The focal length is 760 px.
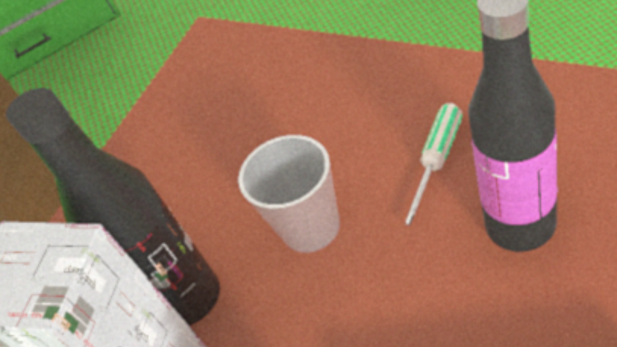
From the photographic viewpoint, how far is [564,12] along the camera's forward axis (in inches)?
78.57

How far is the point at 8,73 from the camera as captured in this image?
2395mm

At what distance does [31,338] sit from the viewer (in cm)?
44.6

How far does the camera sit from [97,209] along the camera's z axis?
52.3cm

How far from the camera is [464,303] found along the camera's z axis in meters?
0.575
